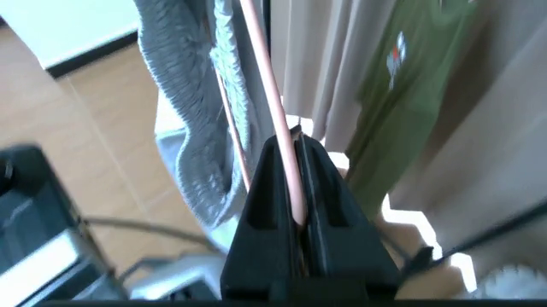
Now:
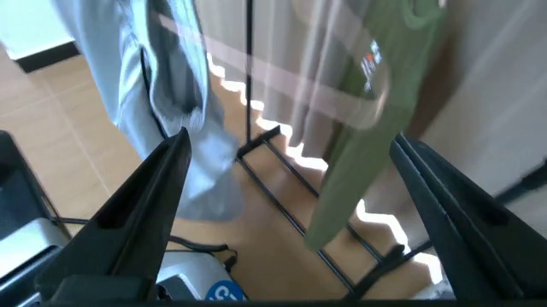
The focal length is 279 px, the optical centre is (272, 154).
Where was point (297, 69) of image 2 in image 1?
[318, 64]
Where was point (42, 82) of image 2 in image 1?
[69, 87]
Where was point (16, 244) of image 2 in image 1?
[47, 255]
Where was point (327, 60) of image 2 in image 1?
[349, 56]
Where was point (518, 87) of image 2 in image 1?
out of view
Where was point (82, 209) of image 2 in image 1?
[110, 210]
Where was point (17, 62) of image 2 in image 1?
[47, 71]
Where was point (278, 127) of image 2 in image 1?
[299, 125]
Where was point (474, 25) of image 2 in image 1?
[516, 12]
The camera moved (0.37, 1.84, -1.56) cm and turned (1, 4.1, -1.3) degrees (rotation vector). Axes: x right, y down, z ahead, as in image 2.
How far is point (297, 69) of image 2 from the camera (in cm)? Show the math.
Match in image 1: (318, 64)
Lens distortion: small
Corrected for the turn = (318, 64) rotated by (-1, -4.1, 1.3) degrees = (299, 71)
Parallax in x = 299 − 297 = 2 px, too small to triangulate
Depth ≈ 95.3 cm
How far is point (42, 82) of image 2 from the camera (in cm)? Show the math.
Match in image 1: (69, 87)
Lens distortion: small
Corrected for the turn = (69, 87) rotated by (-1, -4.1, 1.3) degrees = (39, 83)
Parallax in x = 39 − 42 = -3 px, too small to triangulate
Depth ≈ 150.1 cm
